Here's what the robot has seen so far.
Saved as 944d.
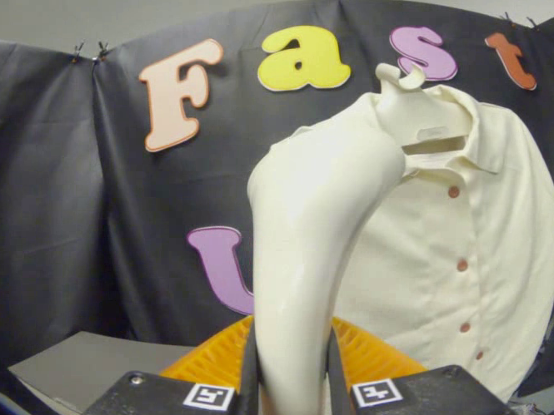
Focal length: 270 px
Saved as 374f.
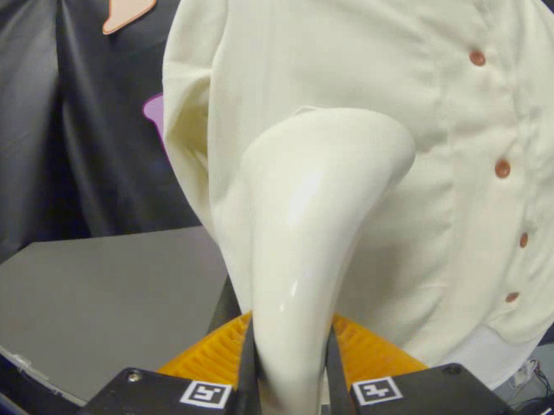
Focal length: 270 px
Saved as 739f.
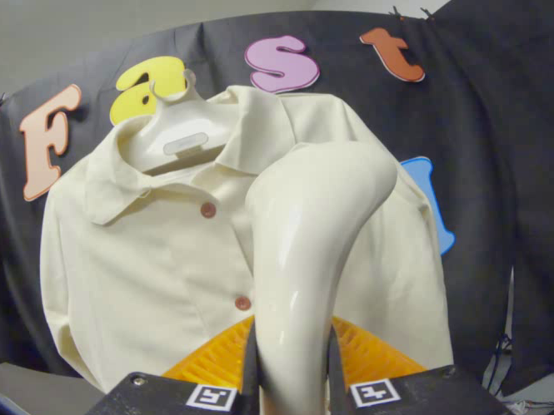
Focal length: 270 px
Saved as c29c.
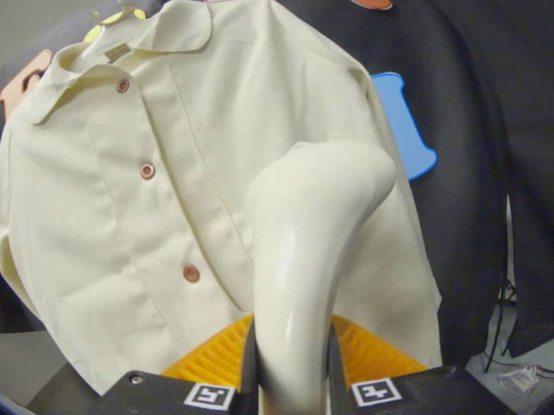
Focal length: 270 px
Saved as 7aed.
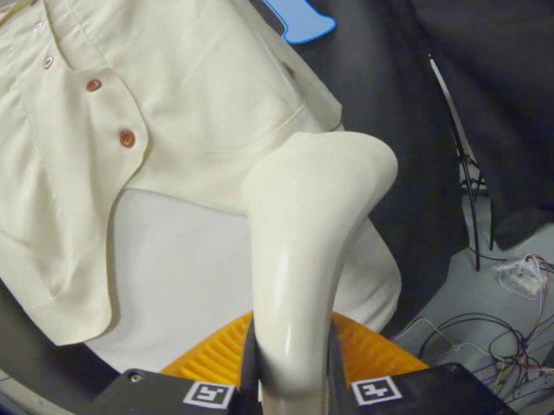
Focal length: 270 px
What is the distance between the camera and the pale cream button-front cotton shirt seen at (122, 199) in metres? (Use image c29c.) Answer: ~0.190 m.
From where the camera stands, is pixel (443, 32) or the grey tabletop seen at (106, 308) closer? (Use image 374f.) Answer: Pixel (443, 32).
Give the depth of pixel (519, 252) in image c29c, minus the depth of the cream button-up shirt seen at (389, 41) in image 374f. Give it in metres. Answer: 0.445 m.
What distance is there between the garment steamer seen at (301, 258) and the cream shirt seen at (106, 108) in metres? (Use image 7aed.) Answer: ~0.206 m.
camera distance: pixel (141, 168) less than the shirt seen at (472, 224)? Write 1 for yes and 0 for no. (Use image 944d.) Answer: 0
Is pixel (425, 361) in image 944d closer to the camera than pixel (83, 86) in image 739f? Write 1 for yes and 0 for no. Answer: 1
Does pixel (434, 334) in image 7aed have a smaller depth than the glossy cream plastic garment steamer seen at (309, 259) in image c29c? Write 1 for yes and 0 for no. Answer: 0
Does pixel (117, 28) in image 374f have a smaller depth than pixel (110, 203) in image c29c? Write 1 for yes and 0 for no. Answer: 0
